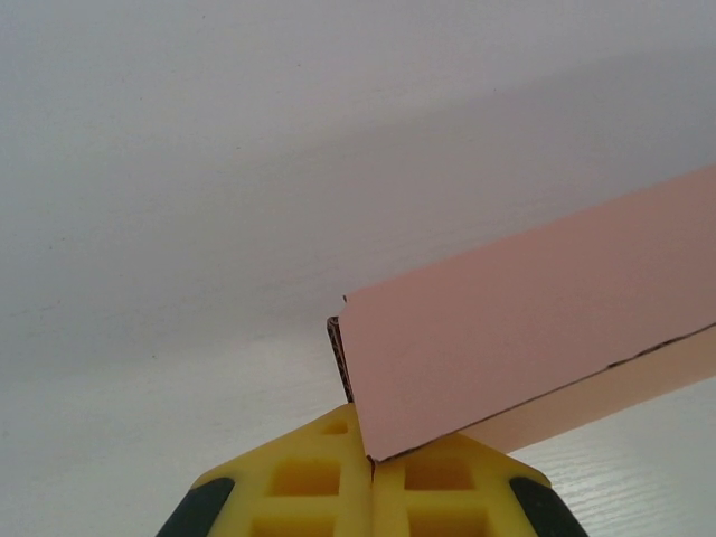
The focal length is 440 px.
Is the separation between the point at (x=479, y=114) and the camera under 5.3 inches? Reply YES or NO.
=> NO
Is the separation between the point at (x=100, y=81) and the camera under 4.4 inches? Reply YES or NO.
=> NO
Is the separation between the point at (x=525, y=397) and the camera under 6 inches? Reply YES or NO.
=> YES
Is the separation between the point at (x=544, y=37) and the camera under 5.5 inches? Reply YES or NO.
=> NO
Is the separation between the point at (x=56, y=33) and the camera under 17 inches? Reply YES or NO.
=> YES
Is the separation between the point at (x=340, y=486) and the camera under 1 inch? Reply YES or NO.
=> NO
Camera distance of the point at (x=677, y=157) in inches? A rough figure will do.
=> about 8 inches
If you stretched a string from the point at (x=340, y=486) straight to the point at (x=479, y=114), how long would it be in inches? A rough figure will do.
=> about 7 inches
